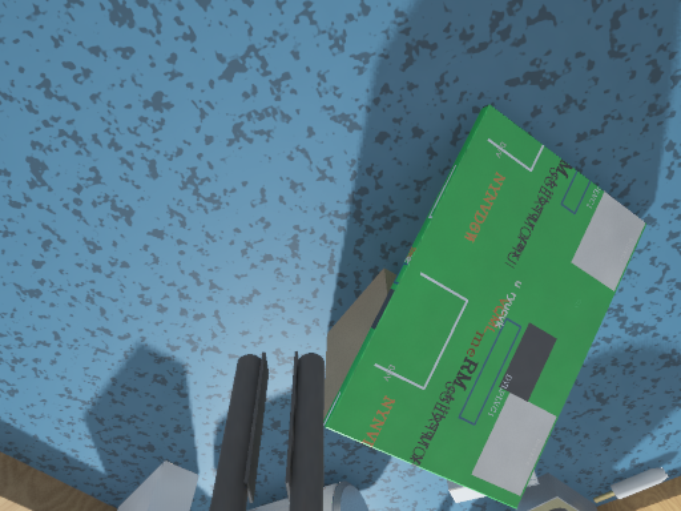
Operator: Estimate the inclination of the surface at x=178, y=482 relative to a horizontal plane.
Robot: ~90 degrees.
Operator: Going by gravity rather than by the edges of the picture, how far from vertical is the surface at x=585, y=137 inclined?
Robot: ~90 degrees.
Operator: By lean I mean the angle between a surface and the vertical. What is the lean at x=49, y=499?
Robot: ~0 degrees.
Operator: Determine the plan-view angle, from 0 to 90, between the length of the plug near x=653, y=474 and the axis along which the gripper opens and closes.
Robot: ~43 degrees.
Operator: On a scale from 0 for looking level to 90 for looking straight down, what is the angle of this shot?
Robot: ~57 degrees.
